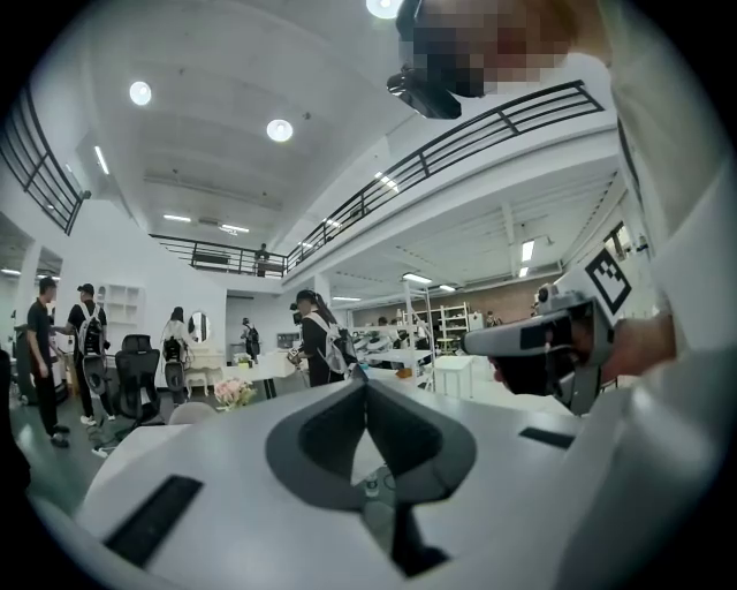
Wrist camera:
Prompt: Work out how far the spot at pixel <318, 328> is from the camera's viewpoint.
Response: The camera is 1.416 m from the spot at pixel <318, 328>.

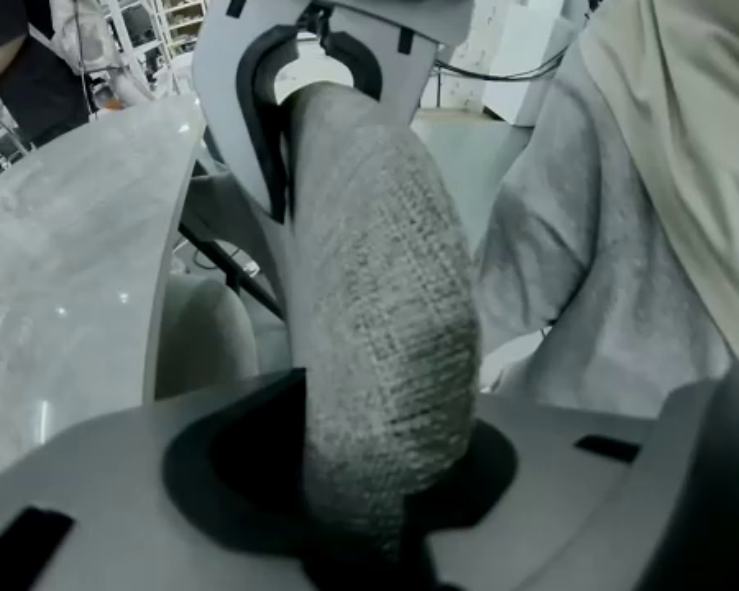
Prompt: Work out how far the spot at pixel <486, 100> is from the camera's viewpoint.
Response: The camera is 1.883 m from the spot at pixel <486, 100>.

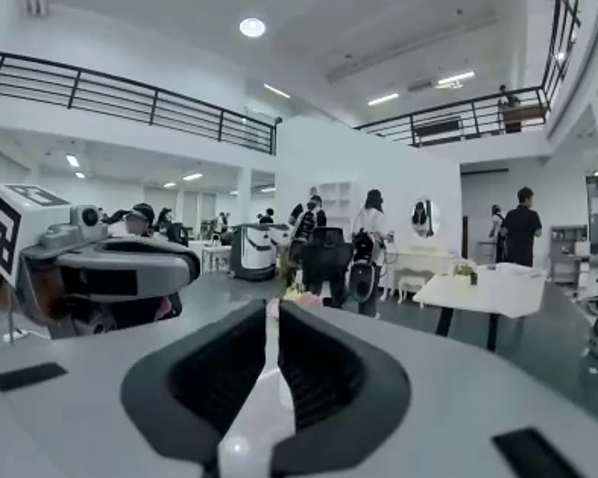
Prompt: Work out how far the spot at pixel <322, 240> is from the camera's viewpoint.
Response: The camera is 2.156 m from the spot at pixel <322, 240>.

